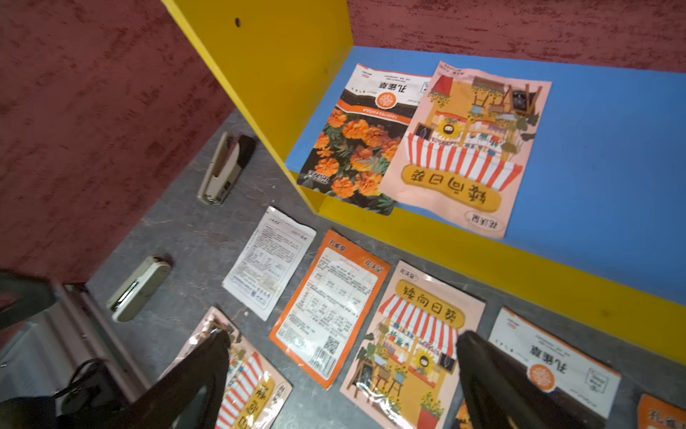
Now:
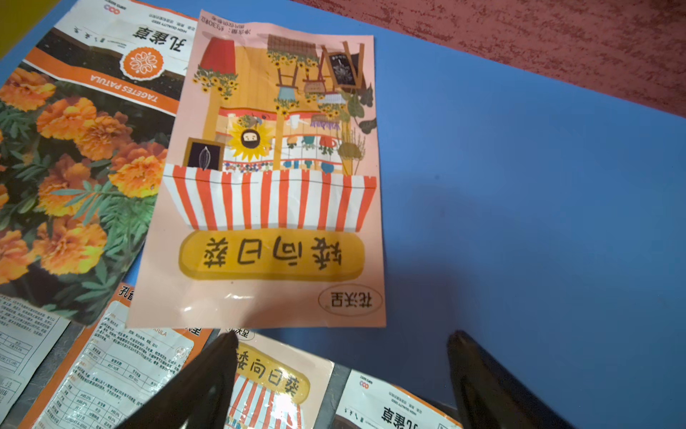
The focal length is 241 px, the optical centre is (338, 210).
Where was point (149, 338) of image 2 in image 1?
[349, 271]
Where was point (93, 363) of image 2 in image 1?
[318, 281]
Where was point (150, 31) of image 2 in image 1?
[387, 84]
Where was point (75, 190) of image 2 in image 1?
[367, 160]
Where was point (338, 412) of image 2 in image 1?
[489, 341]
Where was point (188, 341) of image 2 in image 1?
[374, 276]
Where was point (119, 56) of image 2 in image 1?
[374, 98]
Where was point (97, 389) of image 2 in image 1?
[321, 297]
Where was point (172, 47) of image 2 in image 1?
[399, 90]
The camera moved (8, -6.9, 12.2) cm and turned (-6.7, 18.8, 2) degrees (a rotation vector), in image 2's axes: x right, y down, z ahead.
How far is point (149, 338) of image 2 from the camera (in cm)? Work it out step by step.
Same point in image 1: (349, 271)
Lens distortion: small, but non-square pixels can throw off triangulation
Estimated depth ≈ 22.9 cm
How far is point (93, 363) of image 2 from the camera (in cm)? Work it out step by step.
Same point in image 1: (318, 281)
Lens distortion: small, but non-square pixels can throw off triangulation
Estimated depth ≈ 22.0 cm
